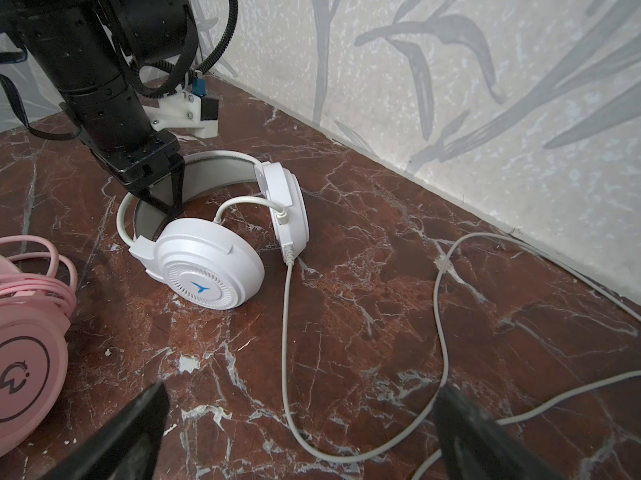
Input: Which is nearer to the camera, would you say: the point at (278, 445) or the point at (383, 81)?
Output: point at (278, 445)
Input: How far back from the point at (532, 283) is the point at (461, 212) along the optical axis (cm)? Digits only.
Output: 6.0
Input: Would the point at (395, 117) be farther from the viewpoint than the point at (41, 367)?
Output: yes
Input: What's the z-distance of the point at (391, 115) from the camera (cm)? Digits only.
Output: 43.5
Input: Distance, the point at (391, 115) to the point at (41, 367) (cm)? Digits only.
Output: 49.3
